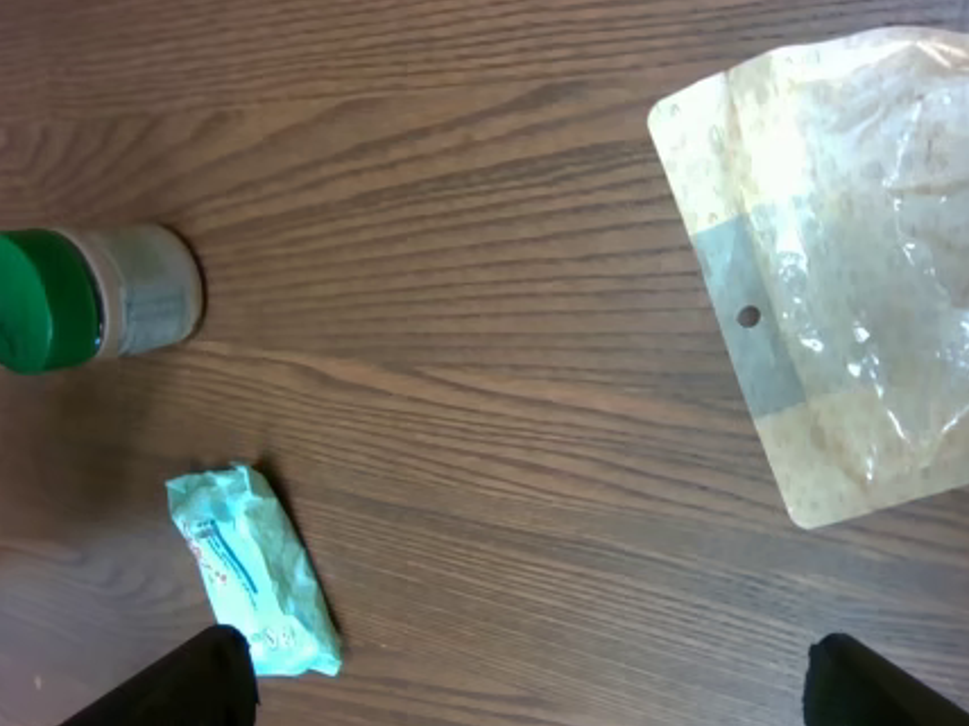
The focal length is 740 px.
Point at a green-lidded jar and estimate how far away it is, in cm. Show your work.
Pixel: (82, 297)
Opposite edges: (81, 231), (86, 360)
Apparent size = √((86 - 81)² + (360 - 231)²) = 129 px
Actual size ≈ 6.0 cm
Depth = focal length × actual size / apparent size = 740 × 6.0 / 129 = 34.4 cm
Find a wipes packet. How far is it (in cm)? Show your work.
Pixel: (227, 514)
Opposite edges: (212, 472), (300, 673)
Apparent size = √((300 - 212)² + (673 - 472)²) = 219 px
Actual size ≈ 12.3 cm
Depth = focal length × actual size / apparent size = 740 × 12.3 / 219 = 41.6 cm
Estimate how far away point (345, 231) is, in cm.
34.3
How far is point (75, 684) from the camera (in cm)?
57.3
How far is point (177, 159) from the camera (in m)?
0.379
